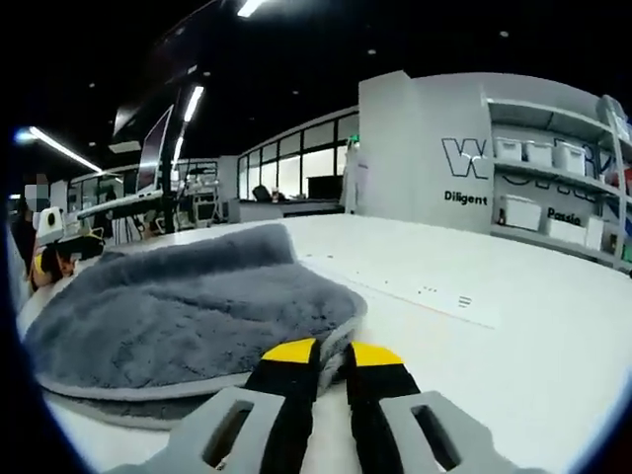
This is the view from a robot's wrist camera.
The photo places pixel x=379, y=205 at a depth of 259.1 cm.
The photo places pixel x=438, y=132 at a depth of 193.7 cm.
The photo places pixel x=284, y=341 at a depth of 11.2 cm.
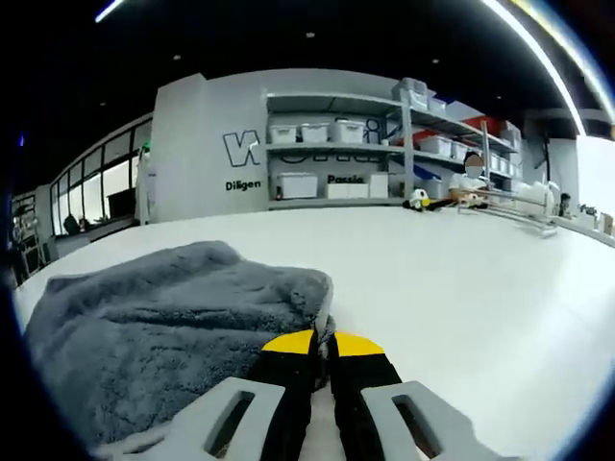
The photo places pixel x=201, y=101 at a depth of 189.3 cm.
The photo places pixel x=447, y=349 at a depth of 10.2 cm.
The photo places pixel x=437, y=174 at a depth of 256.7 cm.
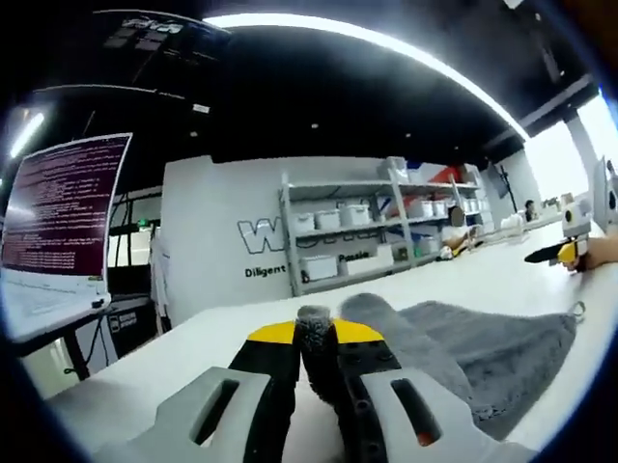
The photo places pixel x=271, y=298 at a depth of 254.3 cm.
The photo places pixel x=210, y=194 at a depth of 251.0 cm.
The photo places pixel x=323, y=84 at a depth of 182.0 cm.
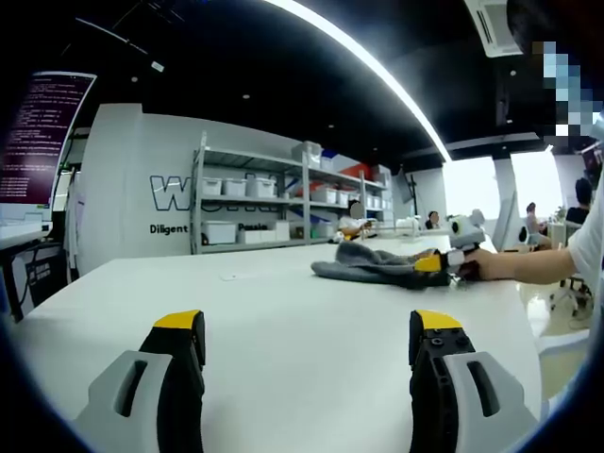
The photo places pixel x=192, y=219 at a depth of 232.1 cm.
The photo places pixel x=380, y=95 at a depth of 245.6 cm.
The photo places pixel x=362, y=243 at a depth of 134.7 cm.
